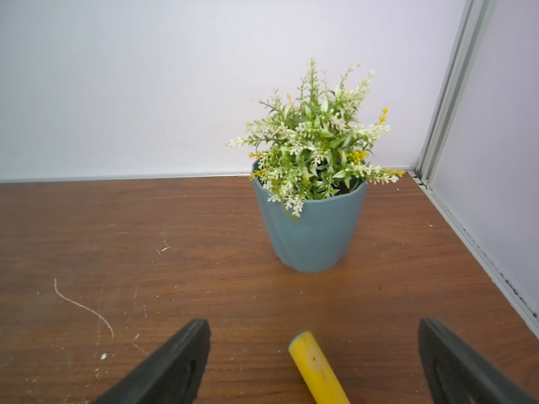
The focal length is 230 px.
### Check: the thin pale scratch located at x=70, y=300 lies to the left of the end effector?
Yes

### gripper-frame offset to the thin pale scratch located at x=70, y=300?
Left: 28.8 cm; down: 13.6 cm; forward: 13.4 cm

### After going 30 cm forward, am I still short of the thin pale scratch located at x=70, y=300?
No

